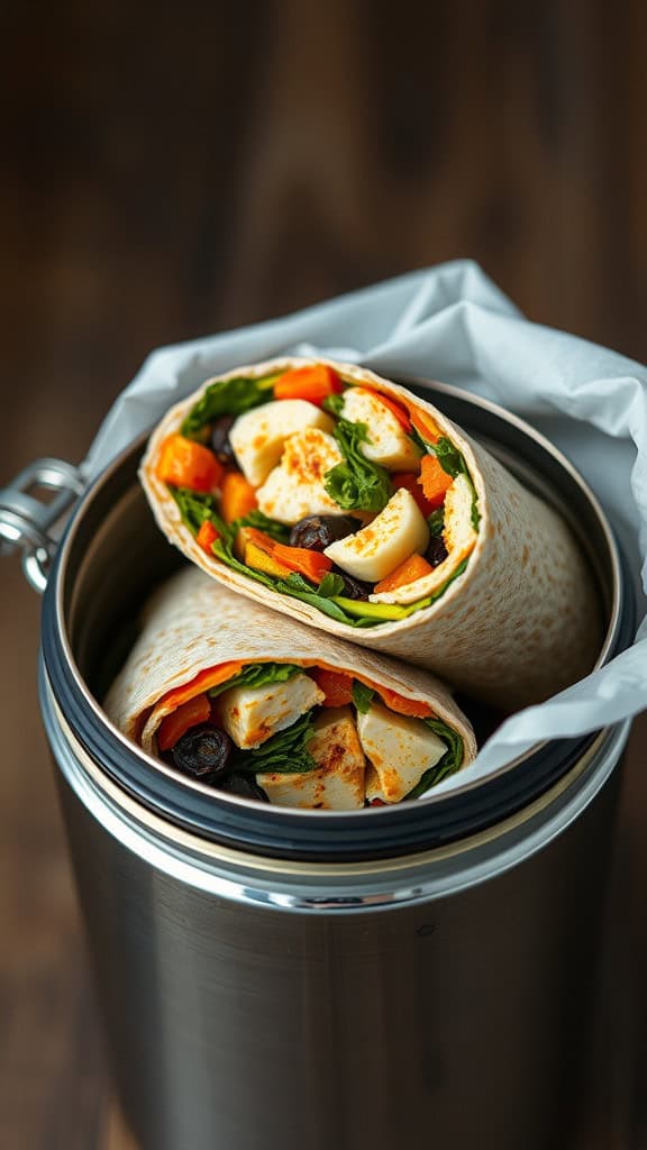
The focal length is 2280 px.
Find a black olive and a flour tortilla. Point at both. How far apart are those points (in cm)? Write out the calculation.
Black olive: pixel (322, 530), depth ≈ 36.8 cm
Flour tortilla: pixel (482, 607), depth ≈ 35.9 cm
Difference across the image ≈ 2.8 cm
Depth difference = 36.8 - 35.9 = 0.9 cm
Straight-line distance = √(difference across the image² + depth difference²) = √(2.8² + 0.9²) = 2.9 cm
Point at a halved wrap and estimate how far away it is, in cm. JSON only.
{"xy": [375, 527], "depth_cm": 36.1}
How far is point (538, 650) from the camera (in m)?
0.385
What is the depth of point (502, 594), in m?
0.362
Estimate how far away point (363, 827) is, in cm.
32.7
